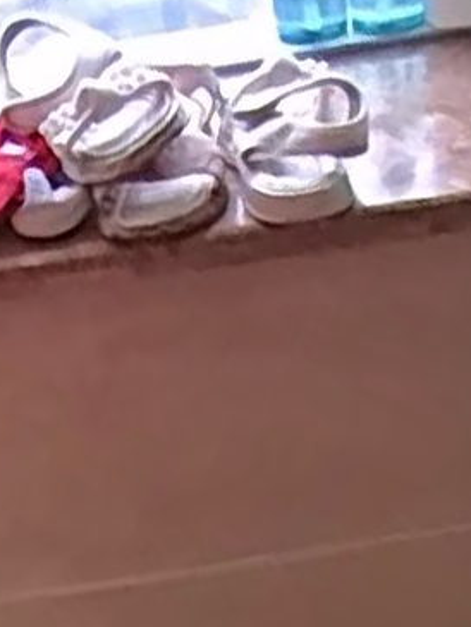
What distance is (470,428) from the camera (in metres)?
0.94

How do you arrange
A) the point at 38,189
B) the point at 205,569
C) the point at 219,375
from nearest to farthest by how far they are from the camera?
the point at 38,189 → the point at 219,375 → the point at 205,569

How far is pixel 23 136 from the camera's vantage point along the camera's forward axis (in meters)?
0.78

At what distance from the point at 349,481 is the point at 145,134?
34.6 cm

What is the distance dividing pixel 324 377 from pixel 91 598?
10.56 inches

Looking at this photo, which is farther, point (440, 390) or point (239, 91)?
point (440, 390)

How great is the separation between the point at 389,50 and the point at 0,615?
0.52 metres

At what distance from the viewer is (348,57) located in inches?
36.96

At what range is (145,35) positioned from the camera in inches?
40.58

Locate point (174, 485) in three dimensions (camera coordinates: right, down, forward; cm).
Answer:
(-4.5, 12.6, 90.8)

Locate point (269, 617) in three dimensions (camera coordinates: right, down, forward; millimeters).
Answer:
(28, 257, 1049)

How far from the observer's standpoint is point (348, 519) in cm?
96.9

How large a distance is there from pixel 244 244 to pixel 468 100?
200mm

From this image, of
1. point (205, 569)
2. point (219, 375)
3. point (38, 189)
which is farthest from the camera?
point (205, 569)

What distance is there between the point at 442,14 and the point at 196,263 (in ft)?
1.11

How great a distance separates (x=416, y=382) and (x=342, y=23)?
0.877 ft

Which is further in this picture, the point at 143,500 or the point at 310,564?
the point at 310,564

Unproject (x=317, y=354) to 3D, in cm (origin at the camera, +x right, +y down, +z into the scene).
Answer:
(5.7, 2.9, 87.7)

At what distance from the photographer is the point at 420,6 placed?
0.92 meters

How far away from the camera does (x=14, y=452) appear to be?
85.1cm

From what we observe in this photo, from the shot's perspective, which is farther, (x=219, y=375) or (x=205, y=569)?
(x=205, y=569)

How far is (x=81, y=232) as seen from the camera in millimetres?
756

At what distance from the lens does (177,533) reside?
0.93m
